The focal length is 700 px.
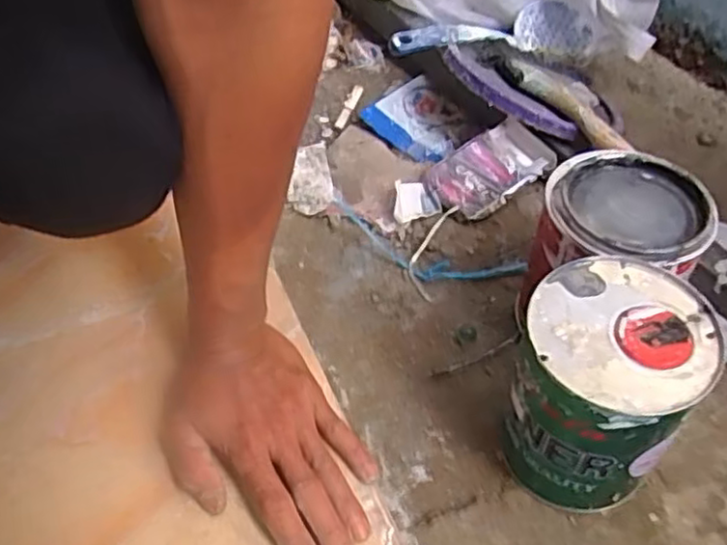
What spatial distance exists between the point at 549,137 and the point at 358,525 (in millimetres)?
363

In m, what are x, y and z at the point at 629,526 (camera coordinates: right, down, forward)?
(0.172, 0.165, 0.458)

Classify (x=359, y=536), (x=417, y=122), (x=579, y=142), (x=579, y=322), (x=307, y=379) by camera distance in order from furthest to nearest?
(x=417, y=122)
(x=579, y=142)
(x=307, y=379)
(x=359, y=536)
(x=579, y=322)

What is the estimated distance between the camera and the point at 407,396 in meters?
0.51

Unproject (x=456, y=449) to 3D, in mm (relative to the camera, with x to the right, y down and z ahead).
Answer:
(64, 123, 489)

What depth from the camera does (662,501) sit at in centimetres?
46.7

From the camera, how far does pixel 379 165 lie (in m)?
0.66

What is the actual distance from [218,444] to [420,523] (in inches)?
5.47

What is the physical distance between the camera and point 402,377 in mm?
522

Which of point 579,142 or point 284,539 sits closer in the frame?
point 284,539

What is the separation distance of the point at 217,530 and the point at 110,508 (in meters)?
0.07

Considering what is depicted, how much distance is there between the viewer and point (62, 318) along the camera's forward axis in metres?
0.52

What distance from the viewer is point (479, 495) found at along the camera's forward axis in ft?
1.52

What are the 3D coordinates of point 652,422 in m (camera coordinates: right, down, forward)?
(0.144, 0.075, 0.355)

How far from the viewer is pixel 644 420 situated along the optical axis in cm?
35.4

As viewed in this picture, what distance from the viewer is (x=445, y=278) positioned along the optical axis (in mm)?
570

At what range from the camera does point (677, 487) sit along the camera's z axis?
1.549 feet

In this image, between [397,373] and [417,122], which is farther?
[417,122]

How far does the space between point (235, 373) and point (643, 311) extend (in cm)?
25.6

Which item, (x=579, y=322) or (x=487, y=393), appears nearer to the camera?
(x=579, y=322)

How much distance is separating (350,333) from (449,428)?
0.11 meters

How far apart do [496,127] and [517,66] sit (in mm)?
65

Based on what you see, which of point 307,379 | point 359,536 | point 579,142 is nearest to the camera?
point 359,536
